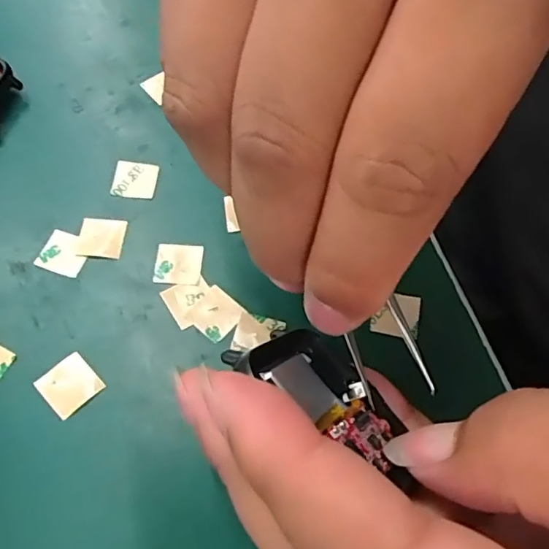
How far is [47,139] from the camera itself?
0.675 feet

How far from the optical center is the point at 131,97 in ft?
0.72

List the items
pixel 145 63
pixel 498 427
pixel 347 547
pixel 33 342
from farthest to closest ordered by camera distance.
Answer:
pixel 145 63, pixel 33 342, pixel 498 427, pixel 347 547

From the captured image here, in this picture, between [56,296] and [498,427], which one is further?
[56,296]

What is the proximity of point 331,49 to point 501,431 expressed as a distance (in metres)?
0.08

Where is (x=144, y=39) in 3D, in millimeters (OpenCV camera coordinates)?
(-56, -102, 234)

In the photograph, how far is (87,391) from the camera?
0.530ft

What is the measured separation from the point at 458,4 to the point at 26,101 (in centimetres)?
18.3

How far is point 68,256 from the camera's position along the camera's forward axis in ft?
0.60

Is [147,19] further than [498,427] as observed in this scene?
Yes

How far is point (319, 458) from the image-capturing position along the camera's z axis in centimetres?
8.9

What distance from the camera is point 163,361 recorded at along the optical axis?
0.553 feet

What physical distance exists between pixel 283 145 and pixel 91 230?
0.11m

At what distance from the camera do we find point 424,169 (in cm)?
9.0

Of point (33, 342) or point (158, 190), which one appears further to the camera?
point (158, 190)

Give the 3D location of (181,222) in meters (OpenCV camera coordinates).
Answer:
(-0.033, -0.018, 0.192)

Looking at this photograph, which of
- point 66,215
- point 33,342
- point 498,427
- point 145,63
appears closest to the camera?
point 498,427

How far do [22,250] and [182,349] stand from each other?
6.6 cm

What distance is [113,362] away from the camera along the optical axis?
168 mm

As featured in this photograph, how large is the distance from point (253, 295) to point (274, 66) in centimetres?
9.6

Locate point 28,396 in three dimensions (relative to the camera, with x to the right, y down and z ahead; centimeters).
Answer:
(-7.3, 3.6, 16.1)

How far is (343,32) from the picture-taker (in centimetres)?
9.1
